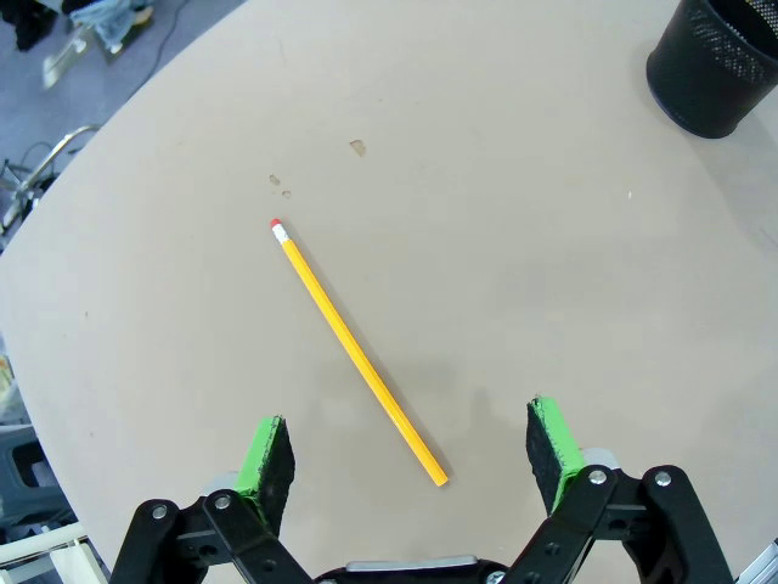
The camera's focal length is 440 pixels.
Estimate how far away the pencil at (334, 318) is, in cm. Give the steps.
Real size ≈ 18.7 cm
Endpoints: (271, 221), (443, 485)
Size in pixels = √((443 - 271)² + (485 - 221)²) = 315 px
Distance from the camera = focal length · real size / size in pixels = 440 · 18.7 / 315 = 26.1 cm
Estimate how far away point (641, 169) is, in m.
0.234
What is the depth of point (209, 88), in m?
0.289
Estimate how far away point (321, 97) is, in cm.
27.2
